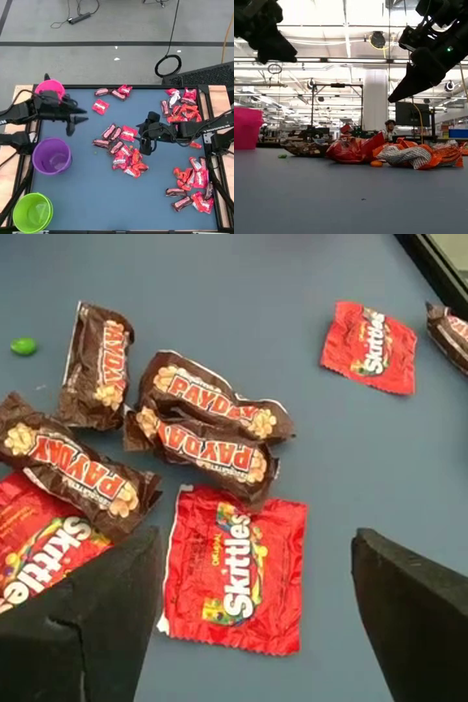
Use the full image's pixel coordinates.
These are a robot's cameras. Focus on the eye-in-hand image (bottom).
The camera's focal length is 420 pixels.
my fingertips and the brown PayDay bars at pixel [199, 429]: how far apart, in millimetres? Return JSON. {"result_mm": 132}
